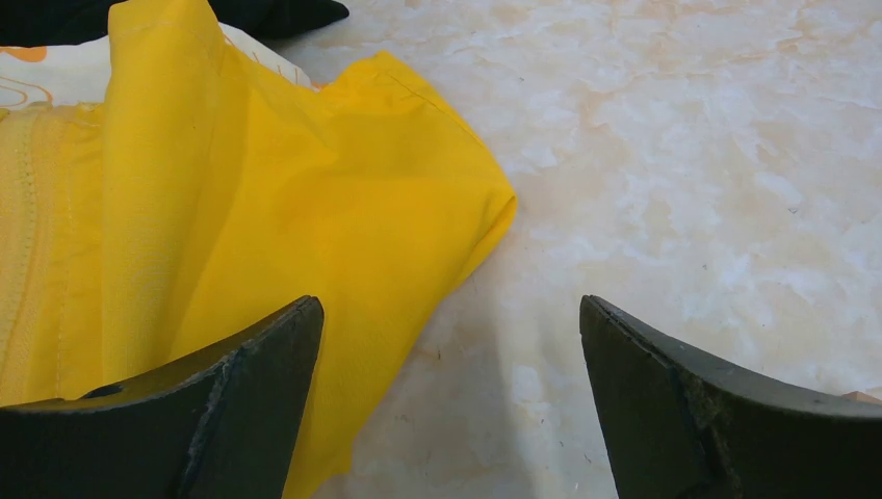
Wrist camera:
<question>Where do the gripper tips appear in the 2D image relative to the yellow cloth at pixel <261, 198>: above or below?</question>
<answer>below</answer>
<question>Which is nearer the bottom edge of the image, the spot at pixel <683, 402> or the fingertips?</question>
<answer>the spot at pixel <683, 402></answer>
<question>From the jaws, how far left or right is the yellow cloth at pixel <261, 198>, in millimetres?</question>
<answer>74 mm left</answer>
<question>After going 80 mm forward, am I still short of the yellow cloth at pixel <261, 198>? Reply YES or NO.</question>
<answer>NO</answer>
